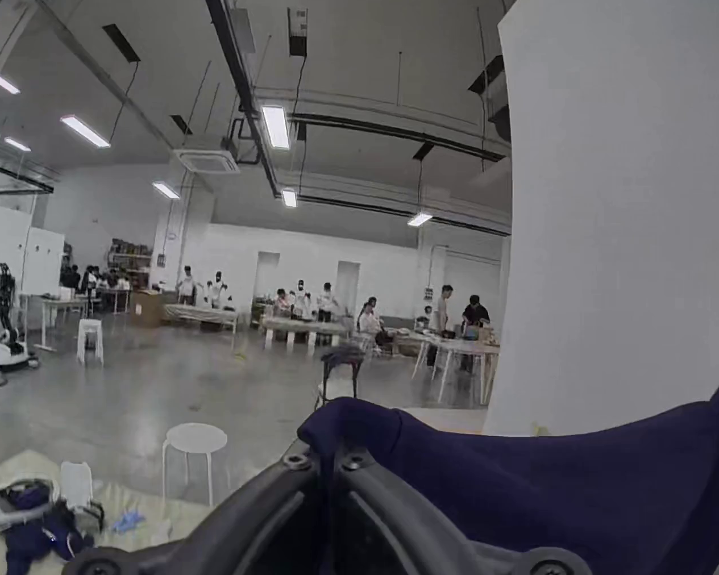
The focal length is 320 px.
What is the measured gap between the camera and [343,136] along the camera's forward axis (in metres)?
7.84

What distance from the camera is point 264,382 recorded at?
402.9 cm

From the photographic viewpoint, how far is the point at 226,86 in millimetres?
5558

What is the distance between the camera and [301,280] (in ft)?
26.23

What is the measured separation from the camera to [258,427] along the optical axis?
263.4 cm

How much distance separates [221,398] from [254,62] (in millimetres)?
5765

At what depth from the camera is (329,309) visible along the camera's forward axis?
7954 millimetres

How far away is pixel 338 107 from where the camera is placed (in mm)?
6066

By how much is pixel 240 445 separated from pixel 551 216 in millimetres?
2555

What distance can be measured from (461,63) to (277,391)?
5.95 meters

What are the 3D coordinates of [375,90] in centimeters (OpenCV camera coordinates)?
(39.5, -391.5, 568.2)

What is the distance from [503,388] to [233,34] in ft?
12.73

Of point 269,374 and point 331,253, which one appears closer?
point 269,374

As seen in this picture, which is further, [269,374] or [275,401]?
[269,374]

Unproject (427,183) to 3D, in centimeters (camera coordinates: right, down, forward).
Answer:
(208.5, -316.4, 947.3)

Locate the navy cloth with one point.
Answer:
(349,425)

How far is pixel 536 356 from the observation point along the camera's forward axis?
1217 millimetres

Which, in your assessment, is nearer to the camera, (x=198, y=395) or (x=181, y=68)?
(x=198, y=395)
